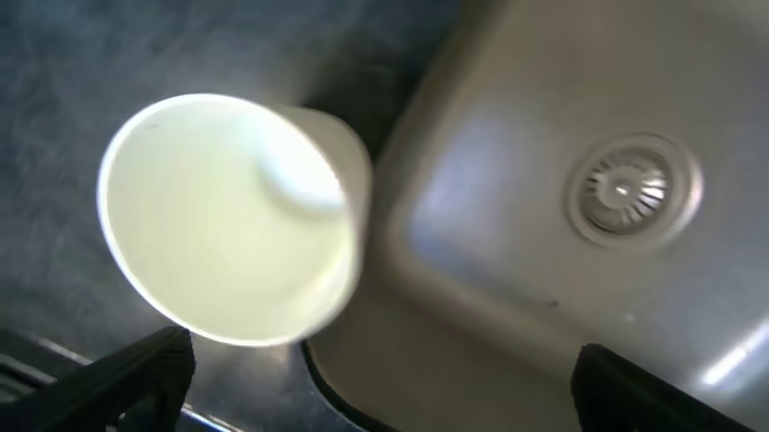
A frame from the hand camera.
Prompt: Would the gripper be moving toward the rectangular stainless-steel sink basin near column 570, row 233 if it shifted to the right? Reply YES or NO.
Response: YES

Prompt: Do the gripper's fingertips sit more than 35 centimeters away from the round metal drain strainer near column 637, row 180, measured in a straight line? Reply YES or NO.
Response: NO

